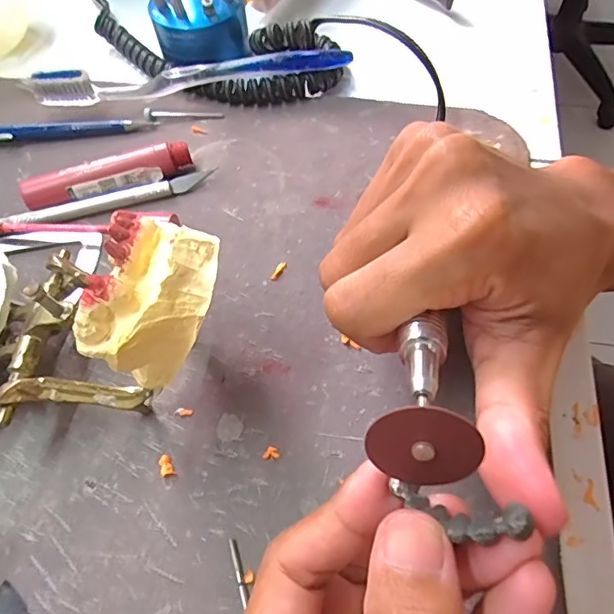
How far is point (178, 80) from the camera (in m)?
0.29
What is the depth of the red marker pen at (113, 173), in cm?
26.7
